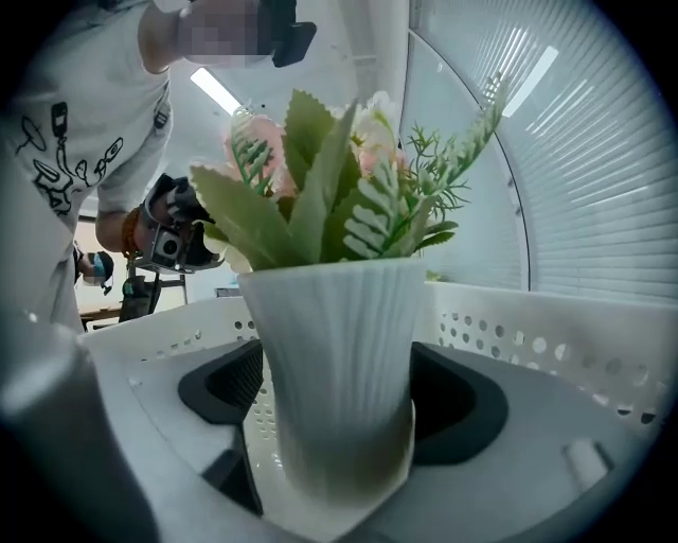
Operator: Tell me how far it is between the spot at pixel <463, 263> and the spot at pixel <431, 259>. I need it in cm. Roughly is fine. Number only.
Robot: 44
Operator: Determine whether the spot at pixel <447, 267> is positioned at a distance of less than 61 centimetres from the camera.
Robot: Nope.
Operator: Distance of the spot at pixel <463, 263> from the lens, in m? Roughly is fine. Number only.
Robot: 0.71
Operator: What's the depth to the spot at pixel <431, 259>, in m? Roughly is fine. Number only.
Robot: 1.13
